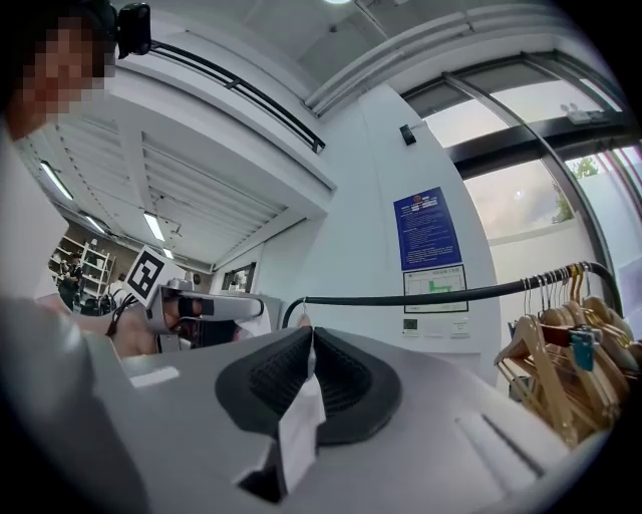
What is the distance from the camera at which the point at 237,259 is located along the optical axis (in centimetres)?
329.8

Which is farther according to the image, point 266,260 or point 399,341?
point 266,260

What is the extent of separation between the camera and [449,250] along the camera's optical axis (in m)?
0.60

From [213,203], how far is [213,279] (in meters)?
4.64

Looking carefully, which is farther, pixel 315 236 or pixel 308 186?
pixel 315 236

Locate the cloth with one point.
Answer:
[298, 423]

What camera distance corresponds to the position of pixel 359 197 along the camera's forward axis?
45.49 inches

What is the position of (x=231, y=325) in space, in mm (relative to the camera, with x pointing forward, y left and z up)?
(200, 135, -109)

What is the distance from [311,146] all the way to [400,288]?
2.06 m

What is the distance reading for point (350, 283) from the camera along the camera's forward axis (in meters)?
0.96

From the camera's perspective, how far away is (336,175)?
1.46 metres

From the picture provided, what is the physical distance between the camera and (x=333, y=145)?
1781 mm

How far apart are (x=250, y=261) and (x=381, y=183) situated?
268.5cm

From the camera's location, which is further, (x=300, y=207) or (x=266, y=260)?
(x=266, y=260)

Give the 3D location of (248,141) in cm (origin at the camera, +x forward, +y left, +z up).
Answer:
(89.8, 52.3, 82.8)

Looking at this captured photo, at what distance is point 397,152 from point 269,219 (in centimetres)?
174.7

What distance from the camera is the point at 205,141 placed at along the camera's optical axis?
708 millimetres

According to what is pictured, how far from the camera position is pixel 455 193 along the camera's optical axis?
631 mm
